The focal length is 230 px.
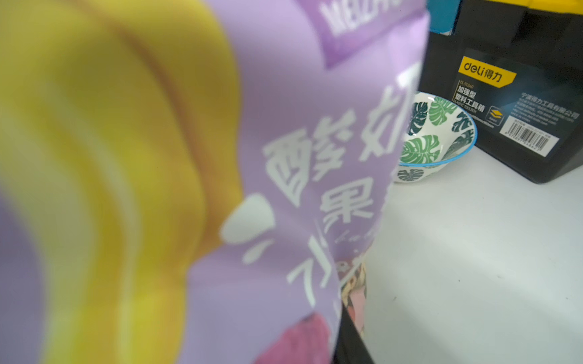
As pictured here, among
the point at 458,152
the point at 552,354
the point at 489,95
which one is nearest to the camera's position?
the point at 552,354

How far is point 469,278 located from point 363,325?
0.089 m

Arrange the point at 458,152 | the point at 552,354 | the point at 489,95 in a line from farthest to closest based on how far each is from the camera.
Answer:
the point at 489,95 → the point at 458,152 → the point at 552,354

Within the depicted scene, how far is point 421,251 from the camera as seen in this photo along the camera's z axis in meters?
0.187

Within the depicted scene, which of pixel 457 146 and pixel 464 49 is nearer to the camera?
pixel 457 146

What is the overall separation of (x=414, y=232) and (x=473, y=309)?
0.062 m

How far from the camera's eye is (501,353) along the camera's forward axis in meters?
0.140

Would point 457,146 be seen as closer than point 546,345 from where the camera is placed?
No

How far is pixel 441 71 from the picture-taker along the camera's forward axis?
0.263 m

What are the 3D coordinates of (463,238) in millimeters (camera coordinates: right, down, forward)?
(147, 45, 190)

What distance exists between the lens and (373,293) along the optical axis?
17.1cm

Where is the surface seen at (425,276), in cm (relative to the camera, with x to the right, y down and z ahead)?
(10.4, 6.8, 17.4)

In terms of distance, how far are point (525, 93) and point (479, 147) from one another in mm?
69

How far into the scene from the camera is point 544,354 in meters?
0.137

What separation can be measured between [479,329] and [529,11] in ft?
0.725

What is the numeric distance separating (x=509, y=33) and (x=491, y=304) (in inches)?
8.05

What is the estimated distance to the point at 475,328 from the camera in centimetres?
14.9

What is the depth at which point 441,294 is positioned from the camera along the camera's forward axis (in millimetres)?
165

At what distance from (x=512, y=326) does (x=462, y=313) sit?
0.095 feet

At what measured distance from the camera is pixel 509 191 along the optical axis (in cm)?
21.4

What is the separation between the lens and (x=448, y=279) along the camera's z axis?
0.170 metres

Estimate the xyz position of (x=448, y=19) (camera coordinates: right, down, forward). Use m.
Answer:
(0.161, -0.155, 0.223)

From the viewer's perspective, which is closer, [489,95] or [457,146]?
[457,146]
